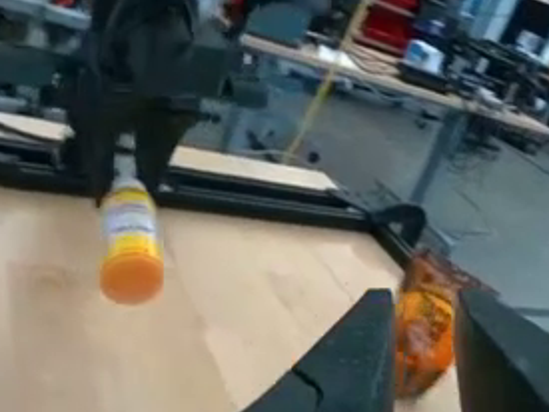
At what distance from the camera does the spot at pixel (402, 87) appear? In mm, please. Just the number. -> 2620
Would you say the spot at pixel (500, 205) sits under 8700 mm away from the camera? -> Yes
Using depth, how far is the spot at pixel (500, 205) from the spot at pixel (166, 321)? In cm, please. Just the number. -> 393.0
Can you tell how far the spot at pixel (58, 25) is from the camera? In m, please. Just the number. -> 2.097
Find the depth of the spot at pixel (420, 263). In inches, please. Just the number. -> 21.3
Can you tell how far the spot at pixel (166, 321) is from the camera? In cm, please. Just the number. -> 53.9
